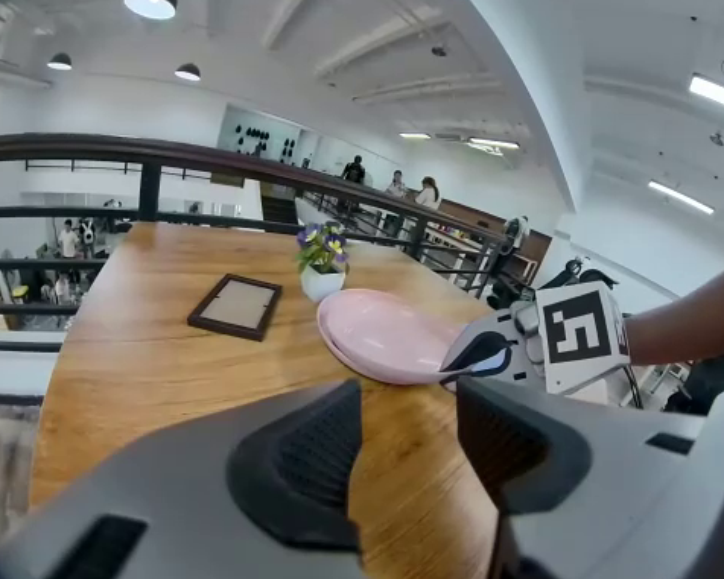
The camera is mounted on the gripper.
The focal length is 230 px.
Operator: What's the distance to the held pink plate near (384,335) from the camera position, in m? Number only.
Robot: 0.415
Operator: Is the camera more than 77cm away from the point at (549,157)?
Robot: Yep
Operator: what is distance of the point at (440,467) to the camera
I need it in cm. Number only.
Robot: 21.6
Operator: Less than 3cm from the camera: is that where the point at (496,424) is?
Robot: Nope
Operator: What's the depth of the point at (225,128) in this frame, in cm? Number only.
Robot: 449.8
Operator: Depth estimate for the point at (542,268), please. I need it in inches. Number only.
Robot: 156.8
